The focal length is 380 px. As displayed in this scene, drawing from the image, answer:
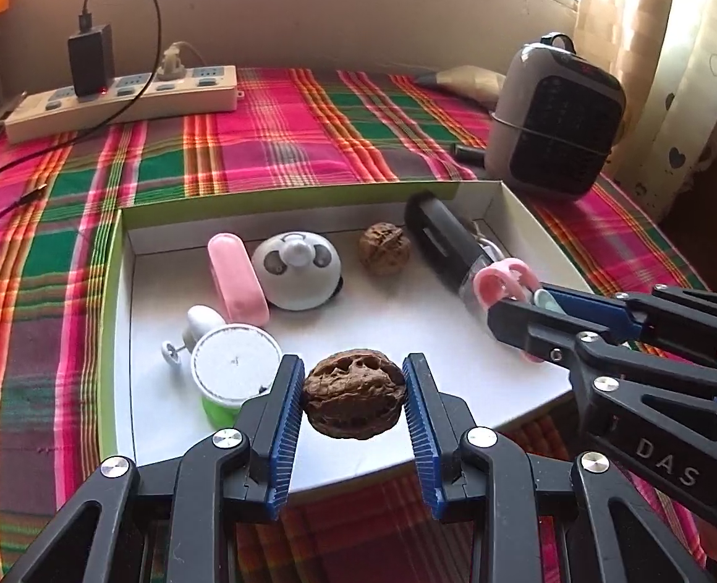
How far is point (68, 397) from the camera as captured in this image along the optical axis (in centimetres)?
13.2

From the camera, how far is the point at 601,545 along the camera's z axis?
0.045 meters

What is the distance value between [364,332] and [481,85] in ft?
1.347

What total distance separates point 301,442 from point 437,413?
0.077 m

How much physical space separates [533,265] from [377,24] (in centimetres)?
41.9

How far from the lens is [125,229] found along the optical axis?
170 millimetres

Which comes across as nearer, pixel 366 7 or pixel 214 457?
pixel 214 457

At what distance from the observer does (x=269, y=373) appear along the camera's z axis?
0.129 metres

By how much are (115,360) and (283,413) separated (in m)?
0.088

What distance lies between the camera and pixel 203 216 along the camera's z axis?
18.6cm

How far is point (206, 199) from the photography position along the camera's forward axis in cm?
18.0

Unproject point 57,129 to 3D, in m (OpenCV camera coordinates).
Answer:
(-0.292, -0.152, 0.257)

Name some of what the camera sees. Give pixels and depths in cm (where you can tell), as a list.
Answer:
- pink case [236, 278]: 16.5 cm
- small heater [556, 120]: 25.3 cm
- plaid tablecloth [12, 343]
- panda-faced fan [296, 269]: 18.2 cm
- brown walnut [355, 392]: 10.4 cm
- green-based white cup [235, 371]: 12.7 cm

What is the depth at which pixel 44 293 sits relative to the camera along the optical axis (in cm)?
16.0

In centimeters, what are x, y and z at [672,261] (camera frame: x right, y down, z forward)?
(34.7, -2.7, 31.4)

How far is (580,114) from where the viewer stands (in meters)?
0.247

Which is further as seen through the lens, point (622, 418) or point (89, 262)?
point (89, 262)

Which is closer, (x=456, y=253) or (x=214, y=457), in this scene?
(x=214, y=457)
